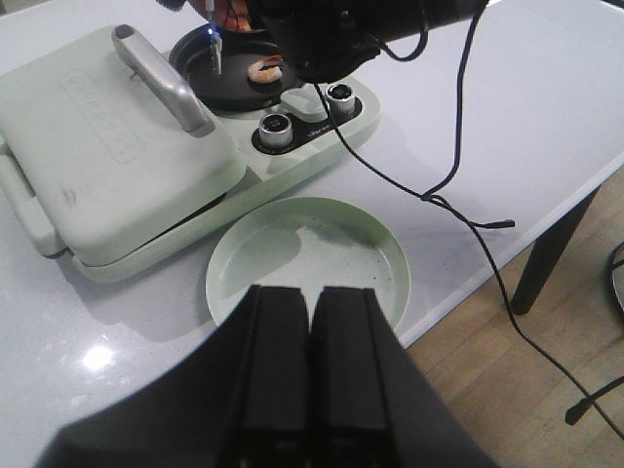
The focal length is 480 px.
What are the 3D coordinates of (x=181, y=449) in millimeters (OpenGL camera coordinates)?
(-17, -30, -62)

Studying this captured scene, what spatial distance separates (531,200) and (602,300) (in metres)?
1.001

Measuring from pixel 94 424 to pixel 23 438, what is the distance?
0.391 m

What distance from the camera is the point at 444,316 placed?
435mm

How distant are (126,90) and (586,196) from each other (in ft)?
1.607

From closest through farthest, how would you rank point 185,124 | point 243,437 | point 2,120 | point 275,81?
point 243,437 → point 185,124 → point 2,120 → point 275,81

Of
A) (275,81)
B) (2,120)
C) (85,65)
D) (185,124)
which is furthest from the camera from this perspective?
(275,81)

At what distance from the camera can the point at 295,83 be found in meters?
0.537

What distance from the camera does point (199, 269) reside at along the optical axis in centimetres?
46.6

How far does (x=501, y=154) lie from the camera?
561 millimetres

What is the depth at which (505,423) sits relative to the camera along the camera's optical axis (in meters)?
1.114

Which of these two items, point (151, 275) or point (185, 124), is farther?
point (151, 275)

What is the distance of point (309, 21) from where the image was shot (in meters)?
0.324

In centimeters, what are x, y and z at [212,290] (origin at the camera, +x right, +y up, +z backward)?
(-9.1, -7.0, -43.2)

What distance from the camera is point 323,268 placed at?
460 millimetres

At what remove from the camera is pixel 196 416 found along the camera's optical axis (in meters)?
0.068

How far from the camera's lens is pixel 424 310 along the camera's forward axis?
43.6 centimetres

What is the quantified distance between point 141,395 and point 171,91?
14.70 inches

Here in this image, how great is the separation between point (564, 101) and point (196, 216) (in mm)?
489

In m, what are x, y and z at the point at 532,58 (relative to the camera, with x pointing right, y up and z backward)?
(0.311, 0.218, -0.681)

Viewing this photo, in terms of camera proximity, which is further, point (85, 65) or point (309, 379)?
point (85, 65)

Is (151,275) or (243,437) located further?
(151,275)

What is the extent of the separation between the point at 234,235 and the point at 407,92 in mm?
320
